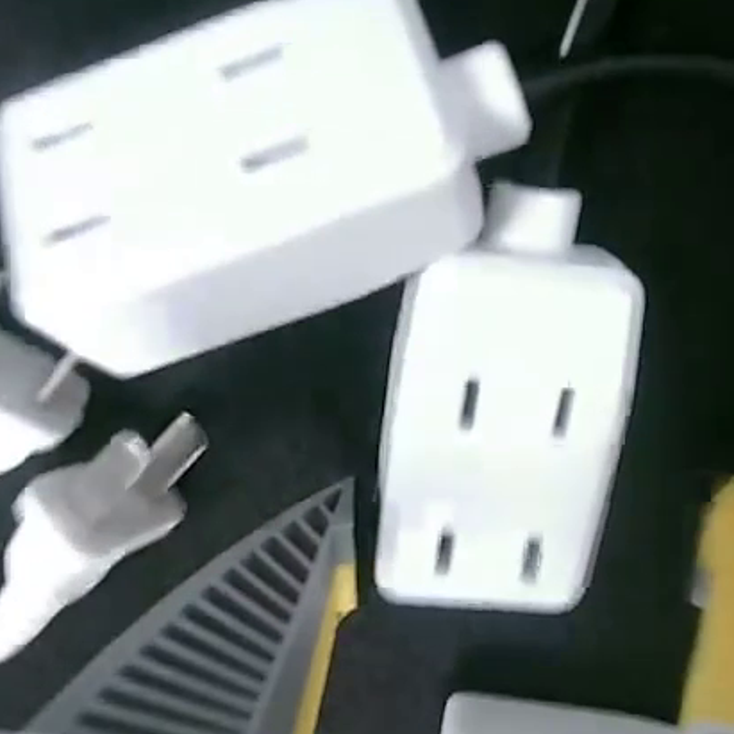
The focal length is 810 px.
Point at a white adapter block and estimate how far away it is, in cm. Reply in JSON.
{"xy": [236, 177], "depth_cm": 8.6}
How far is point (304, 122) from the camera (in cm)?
8.5
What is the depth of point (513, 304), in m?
0.097
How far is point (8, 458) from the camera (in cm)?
11.4
